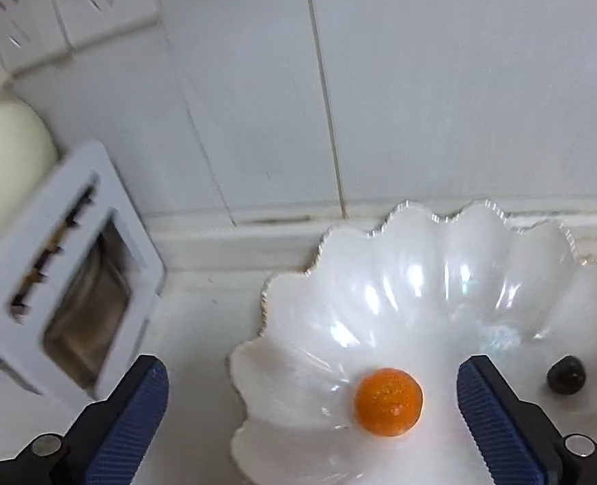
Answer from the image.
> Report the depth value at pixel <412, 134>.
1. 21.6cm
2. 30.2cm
2
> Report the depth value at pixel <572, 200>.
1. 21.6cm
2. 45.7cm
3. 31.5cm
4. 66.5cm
3
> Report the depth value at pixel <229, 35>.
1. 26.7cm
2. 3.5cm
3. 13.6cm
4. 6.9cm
1
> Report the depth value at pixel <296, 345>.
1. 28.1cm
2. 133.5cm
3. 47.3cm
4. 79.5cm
1
